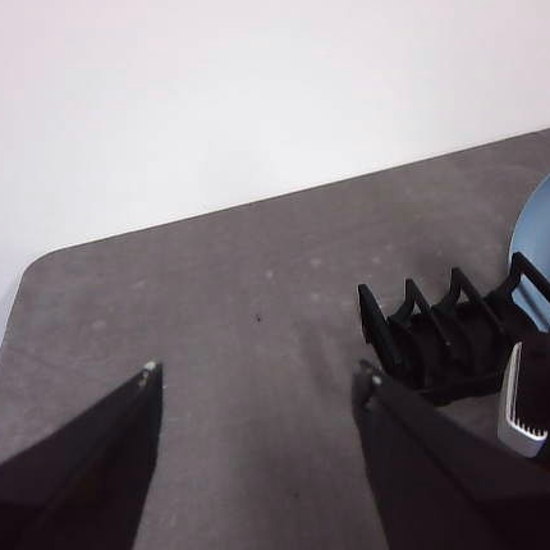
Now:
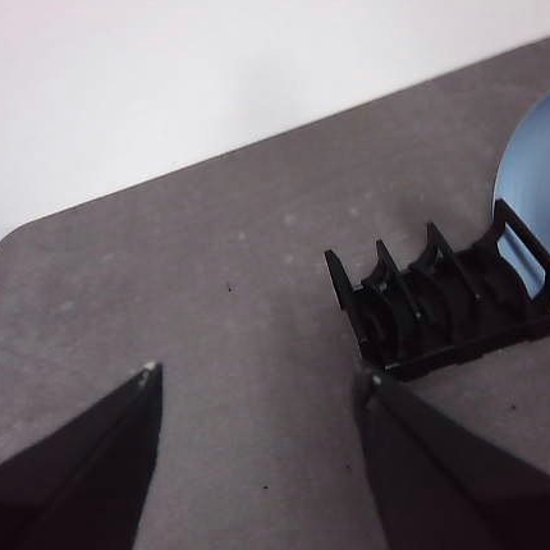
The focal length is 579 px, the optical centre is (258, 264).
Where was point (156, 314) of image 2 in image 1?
[187, 336]
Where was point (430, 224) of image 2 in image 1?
[454, 268]
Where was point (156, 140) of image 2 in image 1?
[193, 183]
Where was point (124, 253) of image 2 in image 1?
[156, 282]
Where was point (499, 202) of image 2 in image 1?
[517, 255]
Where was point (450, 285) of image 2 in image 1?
[470, 326]
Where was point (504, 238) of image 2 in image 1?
[518, 290]
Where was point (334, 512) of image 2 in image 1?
[363, 520]
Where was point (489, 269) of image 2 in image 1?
[504, 315]
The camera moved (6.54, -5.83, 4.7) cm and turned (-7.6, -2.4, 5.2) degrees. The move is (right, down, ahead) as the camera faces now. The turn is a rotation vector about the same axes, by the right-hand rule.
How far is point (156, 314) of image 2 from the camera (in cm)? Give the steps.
In image 1: (187, 336)
Lens distortion: small
Corrected for the turn = (187, 336) rotated by (7.6, 2.4, -5.2) degrees = (215, 264)
Parallax in x = 215 − 156 = 59 px
Pixels from centre = 215 − 258 = -43 px
Depth = (focal length × move right − pixels from centre × move ahead) ÷ parallax = (579 × 6.54 − (-43) × 4.7) ÷ 59 = (3786.66 − (-202.1)) ÷ 59 = 3988.76 ÷ 59 = 67.6 cm
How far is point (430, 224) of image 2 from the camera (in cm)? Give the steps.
In image 1: (454, 268)
Lens distortion: small
Corrected for the turn = (454, 268) rotated by (7.6, 2.4, -5.2) degrees = (480, 171)
Parallax in y = 171 − 224 = -53 px
Pixels from centre = 171 − 264 = -93 px
Depth = (focal length × move down − pixels from centre × move ahead) ÷ parallax = (579 × (-5.83) − (-93) × 4.7) ÷ (-53) = (-3375.57 − (-437.1)) ÷ (-53) = -2938.47 ÷ (-53) = 55.4 cm
